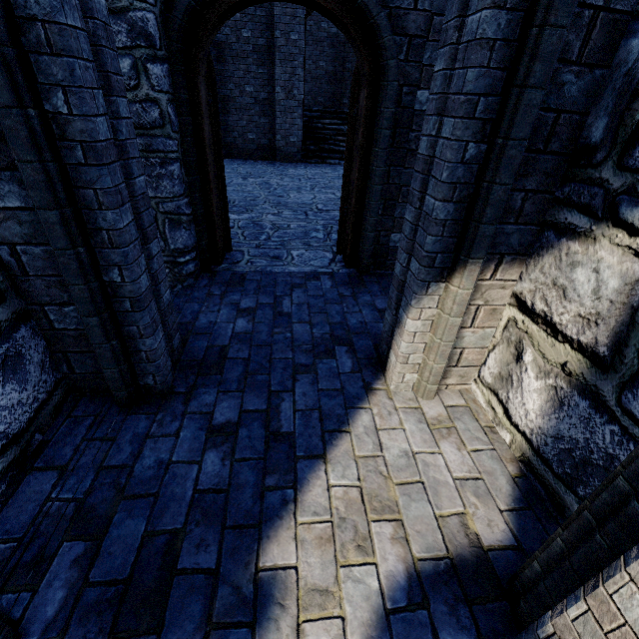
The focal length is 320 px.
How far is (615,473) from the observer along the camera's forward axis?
3.30ft

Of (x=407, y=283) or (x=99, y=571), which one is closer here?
(x=99, y=571)

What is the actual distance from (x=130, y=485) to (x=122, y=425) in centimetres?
46

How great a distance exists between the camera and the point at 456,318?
2021 millimetres

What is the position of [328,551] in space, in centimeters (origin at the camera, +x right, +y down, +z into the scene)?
(5, 113, 156)

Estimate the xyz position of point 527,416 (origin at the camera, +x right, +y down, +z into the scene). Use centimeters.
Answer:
(127, 59, 195)

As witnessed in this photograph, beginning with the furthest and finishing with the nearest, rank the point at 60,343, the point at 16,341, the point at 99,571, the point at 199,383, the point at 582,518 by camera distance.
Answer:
1. the point at 199,383
2. the point at 60,343
3. the point at 16,341
4. the point at 99,571
5. the point at 582,518

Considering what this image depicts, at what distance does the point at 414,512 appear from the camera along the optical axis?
1.74 meters

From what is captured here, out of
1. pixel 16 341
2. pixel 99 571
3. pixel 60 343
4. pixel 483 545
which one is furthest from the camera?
pixel 60 343

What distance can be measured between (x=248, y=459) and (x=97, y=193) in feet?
5.40

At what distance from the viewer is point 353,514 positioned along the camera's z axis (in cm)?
171

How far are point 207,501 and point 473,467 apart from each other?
1584 mm

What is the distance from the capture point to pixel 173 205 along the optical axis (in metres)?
3.30

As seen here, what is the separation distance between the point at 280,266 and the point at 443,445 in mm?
3040

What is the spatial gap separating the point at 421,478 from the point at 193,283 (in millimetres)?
3153

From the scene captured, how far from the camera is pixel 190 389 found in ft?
7.82

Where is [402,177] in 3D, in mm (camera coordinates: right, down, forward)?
(975, -1664, 3736)

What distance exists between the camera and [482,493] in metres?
1.84

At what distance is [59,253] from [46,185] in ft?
1.06

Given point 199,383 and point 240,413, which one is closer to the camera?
point 240,413

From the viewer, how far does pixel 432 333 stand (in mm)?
2193

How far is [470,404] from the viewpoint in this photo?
242 cm

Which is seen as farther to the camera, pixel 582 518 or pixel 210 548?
pixel 210 548
